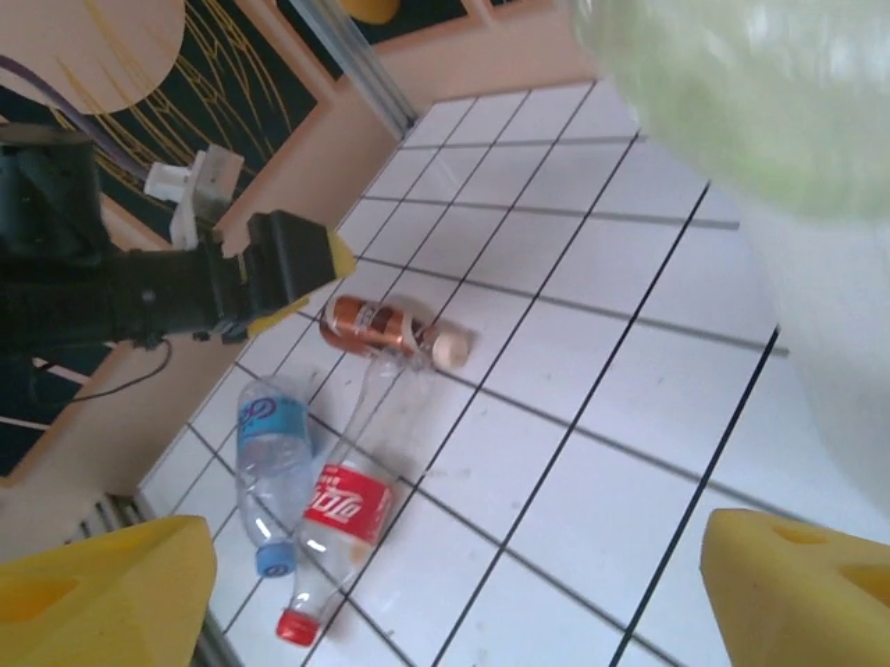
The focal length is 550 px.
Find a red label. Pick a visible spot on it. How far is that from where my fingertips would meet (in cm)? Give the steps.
Where the fingertips would meet: pixel (456, 541), depth ≈ 9.3 cm
Red label: pixel (351, 500), depth ≈ 41.7 cm
Forward = object depth − fingertip depth = 41.7 − 9.3 = 32.4 cm
Right of the fingertips ≈ -7.3 cm
Down from the fingertips ≈ 8.8 cm
Straight-line distance = √(forward² + right² + down²) = √(32.4² + (-7.3)² + 8.8²) = 34.4 cm
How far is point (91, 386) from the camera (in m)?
0.709
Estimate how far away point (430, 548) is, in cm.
41.6
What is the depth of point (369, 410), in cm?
53.9
